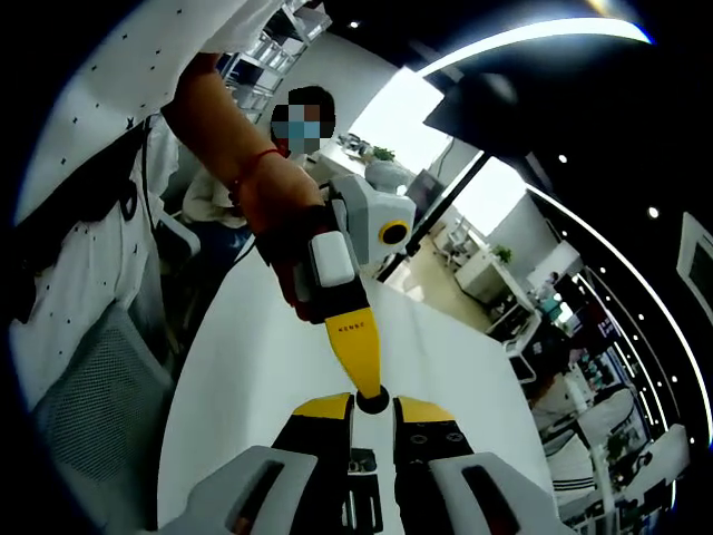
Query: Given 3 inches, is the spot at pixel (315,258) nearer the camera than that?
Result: No
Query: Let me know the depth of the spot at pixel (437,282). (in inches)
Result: 128 inches
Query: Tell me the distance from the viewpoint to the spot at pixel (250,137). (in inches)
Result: 7 inches
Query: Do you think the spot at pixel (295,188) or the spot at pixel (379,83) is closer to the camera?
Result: The spot at pixel (295,188)
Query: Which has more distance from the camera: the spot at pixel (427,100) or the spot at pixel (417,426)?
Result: The spot at pixel (427,100)
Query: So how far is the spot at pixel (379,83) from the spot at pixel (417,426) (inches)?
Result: 167 inches
